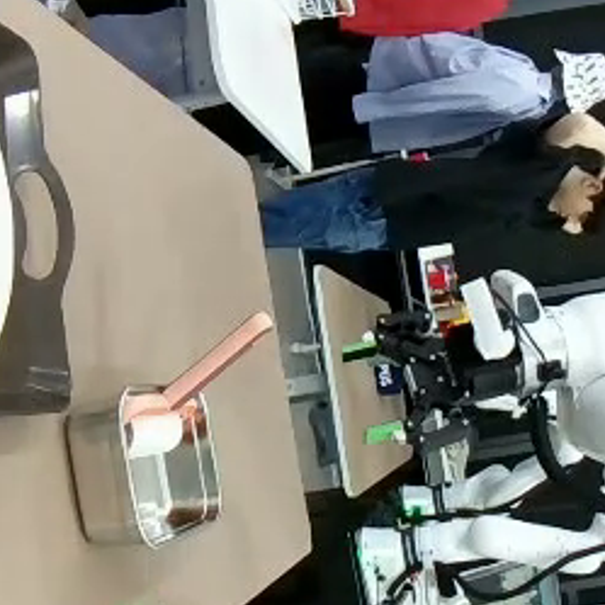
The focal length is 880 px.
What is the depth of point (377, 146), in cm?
296.0
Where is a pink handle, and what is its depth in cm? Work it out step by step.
Position in the image: (258, 324)
Edges: (144, 412), (271, 322)
Span in the image = sqrt((271 - 144)**2 + (412 - 322)**2) = 156 px
Real span ~ 12.3 cm
Distance from the camera = focal length * real span / span in the image = 880 * 12.3 / 156 = 69.4 cm
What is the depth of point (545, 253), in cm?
481.8
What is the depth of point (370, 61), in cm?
280.6
